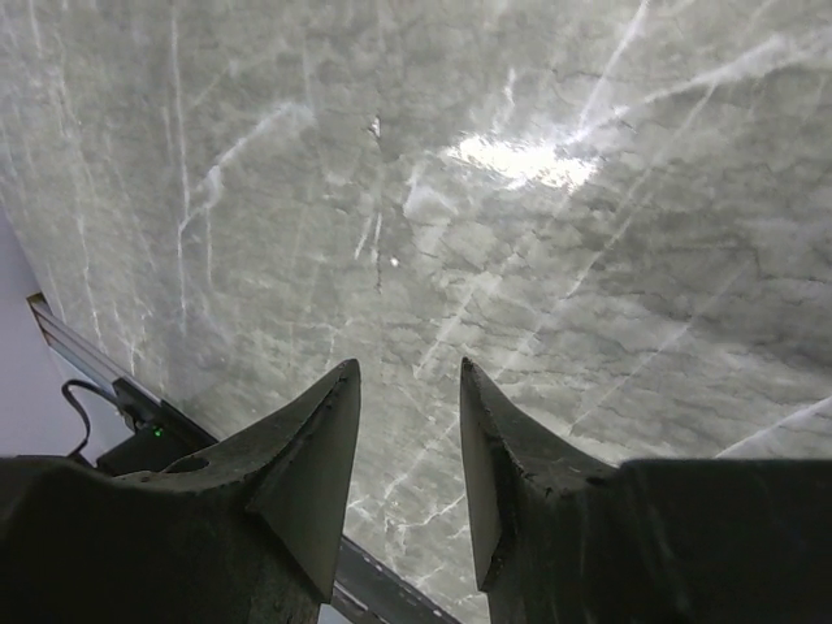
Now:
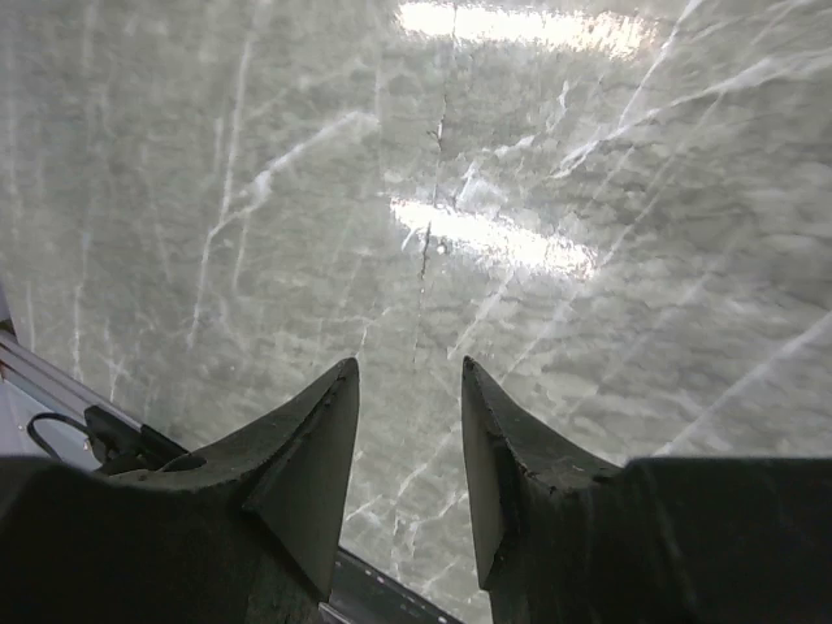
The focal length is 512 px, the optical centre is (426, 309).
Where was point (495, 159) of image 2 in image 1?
[440, 163]
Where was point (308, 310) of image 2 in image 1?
[278, 312]
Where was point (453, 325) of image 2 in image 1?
[415, 343]
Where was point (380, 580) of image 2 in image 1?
[378, 568]
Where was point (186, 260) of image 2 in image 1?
[164, 253]
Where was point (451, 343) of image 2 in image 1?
[416, 362]
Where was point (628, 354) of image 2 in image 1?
[603, 397]
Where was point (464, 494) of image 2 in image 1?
[445, 508]
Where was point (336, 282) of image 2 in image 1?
[298, 287]
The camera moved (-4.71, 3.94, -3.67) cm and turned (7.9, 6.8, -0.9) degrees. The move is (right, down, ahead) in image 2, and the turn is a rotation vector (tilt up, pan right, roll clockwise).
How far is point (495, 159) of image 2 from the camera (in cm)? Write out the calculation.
In image 1: (440, 163)
Lens distortion: small
With the camera's turn undone = (440, 163) rotated by (-7.9, -6.8, 0.9) degrees = (381, 236)
Disparity in x = 381 - 495 = -114 px
Pixels from centre = 381 - 426 = -45 px
Depth = (focal length * move right - pixels from centre * move ahead) / disparity = (512 * (-4.71) - (-45) * (-3.67)) / (-114) = (-2411.52 - 165.15) / (-114) = -2576.67 / (-114) = 22.6 cm
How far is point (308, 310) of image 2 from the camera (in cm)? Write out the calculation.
In image 1: (278, 312)
Lens distortion: small
With the camera's turn undone = (278, 312) rotated by (-7.9, -6.8, 0.9) degrees = (207, 382)
Disparity in x = 207 - 308 = -101 px
Pixels from centre = 207 - 426 = -219 px
Depth = (focal length * move right - pixels from centre * move ahead) / disparity = (512 * (-4.71) - (-219) * (-3.67)) / (-101) = (-2411.52 - 803.73) / (-101) = -3215.25 / (-101) = 31.8 cm
